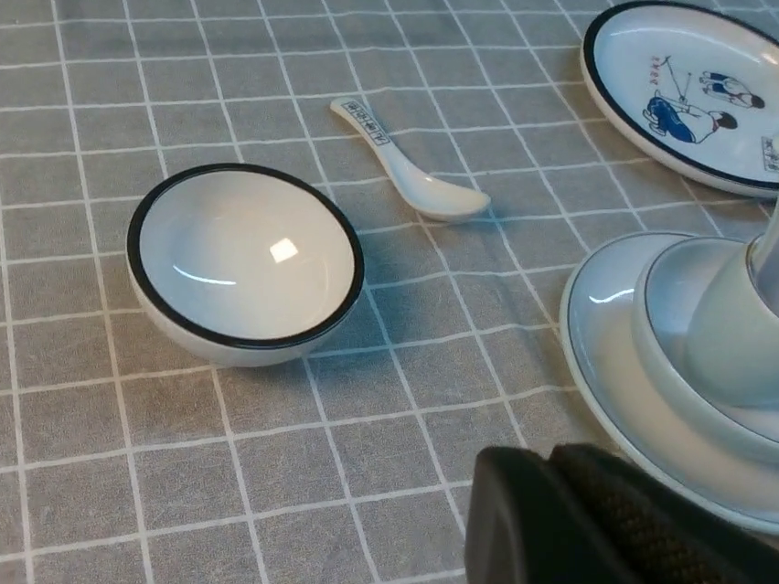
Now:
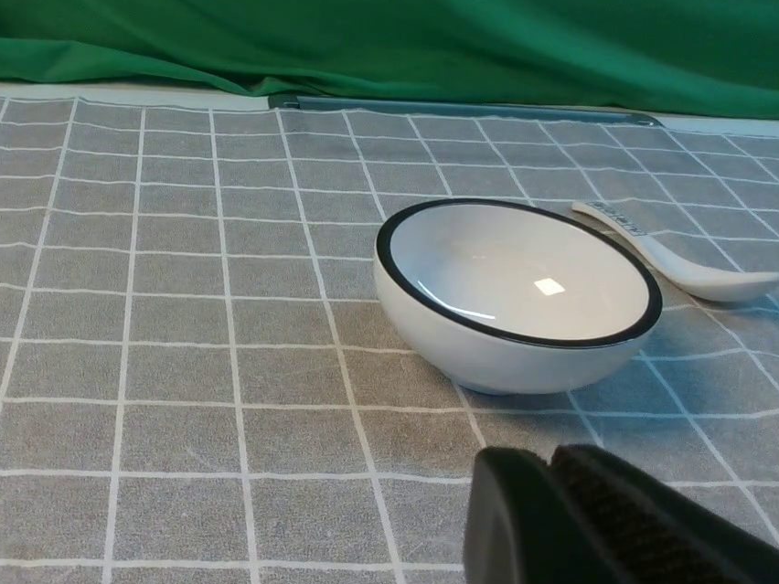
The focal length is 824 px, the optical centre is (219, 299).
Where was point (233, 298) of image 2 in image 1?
[9, 263]
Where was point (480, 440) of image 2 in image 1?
[220, 400]
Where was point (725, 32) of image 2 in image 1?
out of view
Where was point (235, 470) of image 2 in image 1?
[12, 462]
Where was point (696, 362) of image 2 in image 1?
[406, 287]
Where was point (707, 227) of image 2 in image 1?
[449, 117]
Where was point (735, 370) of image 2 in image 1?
[436, 295]
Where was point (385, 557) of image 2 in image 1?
[134, 528]
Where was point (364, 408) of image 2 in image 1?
[126, 378]
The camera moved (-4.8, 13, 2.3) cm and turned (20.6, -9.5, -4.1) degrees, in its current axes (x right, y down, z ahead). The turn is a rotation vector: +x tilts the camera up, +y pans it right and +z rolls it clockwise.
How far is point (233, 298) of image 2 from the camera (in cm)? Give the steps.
Same point in image 1: (9, 263)
Lens distortion: small
With the camera's turn undone = (9, 263) rotated by (-20.6, 9.5, 4.1) degrees = (137, 555)
Parallax in y = 555 - 298 = 257 px
Pixels from centre = 555 - 299 = 256 px
Depth = (focal length * move down - pixels from centre * move ahead) / parallax = (824 * 13 - 256 * 2.3) / 257 = (10712 - 588.8) / 257 = 10123.2 / 257 = 39.4 cm
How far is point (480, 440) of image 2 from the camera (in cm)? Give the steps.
Same point in image 1: (220, 400)
Lens distortion: small
With the camera's turn undone = (220, 400) rotated by (-20.6, 9.5, 4.1) degrees = (348, 739)
Parallax in y = 739 - 440 = 299 px
Pixels from centre = 739 - 299 = 440 px
Depth = (focal length * move down - pixels from centre * move ahead) / parallax = (824 * 13 - 440 * 2.3) / 299 = (10712 - 1012) / 299 = 9700 / 299 = 32.4 cm
